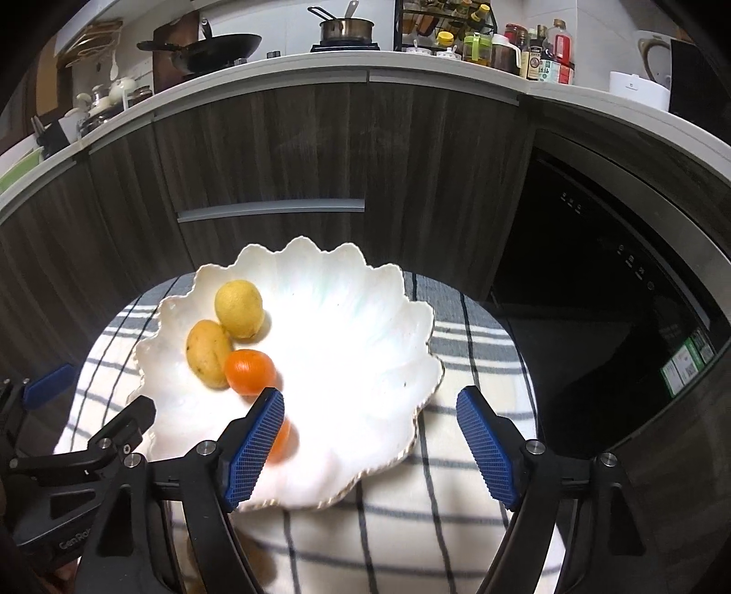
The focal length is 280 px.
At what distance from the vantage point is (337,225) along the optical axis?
0.734 metres

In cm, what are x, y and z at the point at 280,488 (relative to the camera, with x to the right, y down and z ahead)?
(-6.7, 13.0, 17.3)

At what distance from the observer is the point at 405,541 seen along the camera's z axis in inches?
6.51

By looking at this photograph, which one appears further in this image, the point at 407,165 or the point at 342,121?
the point at 407,165

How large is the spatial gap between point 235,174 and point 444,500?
0.794 metres

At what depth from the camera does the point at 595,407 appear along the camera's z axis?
34.7cm

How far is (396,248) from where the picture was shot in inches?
31.13

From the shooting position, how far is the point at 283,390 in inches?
10.04

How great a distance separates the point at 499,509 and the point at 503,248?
0.712m

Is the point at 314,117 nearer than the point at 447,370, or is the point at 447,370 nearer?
the point at 447,370

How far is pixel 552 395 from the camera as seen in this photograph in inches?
19.56

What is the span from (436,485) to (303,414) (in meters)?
0.133

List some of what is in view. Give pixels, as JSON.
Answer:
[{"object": "wok", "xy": [205, 46]}, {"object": "counter", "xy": [411, 62]}]

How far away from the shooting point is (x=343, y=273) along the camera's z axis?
12.29 inches

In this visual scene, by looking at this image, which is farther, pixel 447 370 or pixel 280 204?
pixel 280 204

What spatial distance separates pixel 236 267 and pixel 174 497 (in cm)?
28.8

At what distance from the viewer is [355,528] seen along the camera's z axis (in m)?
0.174

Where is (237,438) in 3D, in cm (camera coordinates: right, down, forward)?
(-4.4, 4.1, 8.0)
